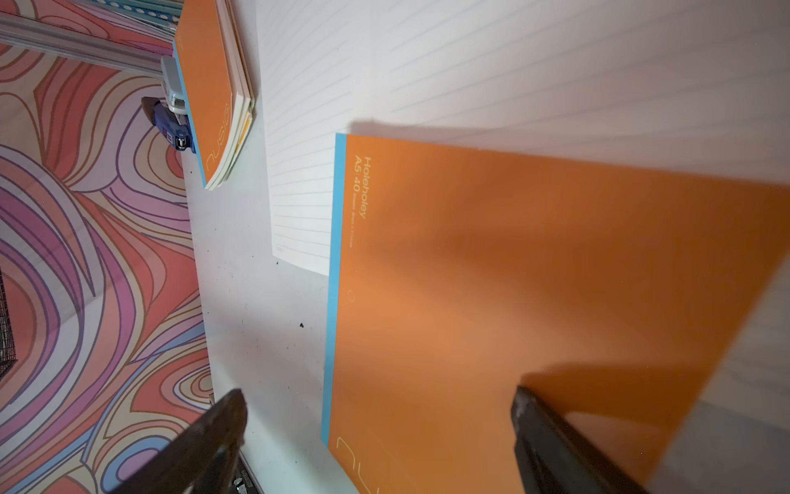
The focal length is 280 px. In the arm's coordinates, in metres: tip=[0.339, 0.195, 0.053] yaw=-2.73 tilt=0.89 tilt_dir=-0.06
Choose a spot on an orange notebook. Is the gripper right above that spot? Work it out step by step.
Orange notebook: at (577, 280)
Going straight down, the gripper lands at: (450, 364)
Offset right in the picture ≈ 0.044 m
Offset up in the picture ≈ 0.043 m
Picture right, in the arm's axes = (cos(yaw), sin(yaw)) = (cos(-2.73), sin(-2.73)) = (-0.916, -0.400)
Picture up, in the arm's axes = (-sin(yaw), cos(yaw)) = (0.400, -0.916)
Move = offset right · picture right + offset up · picture up = 0.044 · (-0.916, -0.400) + 0.043 · (0.400, -0.916) = (-0.023, -0.057) m
New position = tip + move = (0.339, 0.195) + (-0.023, -0.057) = (0.316, 0.138) m
Distance to move = √((-0.023)² + (-0.057)²) = 0.061 m
Lined up (within 0.02 m)? 0.061 ≥ 0.02, so no
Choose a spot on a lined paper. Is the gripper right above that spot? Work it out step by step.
Lined paper: at (651, 83)
Going straight down, the gripper lands at: (450, 364)
Offset right in the picture ≈ 0.056 m
Offset up in the picture ≈ 0.091 m
Picture right, in the arm's axes = (cos(yaw), sin(yaw)) = (cos(-2.73), sin(-2.73)) = (-0.916, -0.400)
Picture up, in the arm's axes = (-sin(yaw), cos(yaw)) = (0.400, -0.916)
Move = offset right · picture right + offset up · picture up = 0.056 · (-0.916, -0.400) + 0.091 · (0.400, -0.916) = (-0.015, -0.106) m
New position = tip + move = (0.339, 0.195) + (-0.015, -0.106) = (0.324, 0.089) m
Distance to move = √((-0.015)² + (-0.106)²) = 0.107 m
Lined up (within 0.02 m)? 0.107 ≥ 0.02, so no
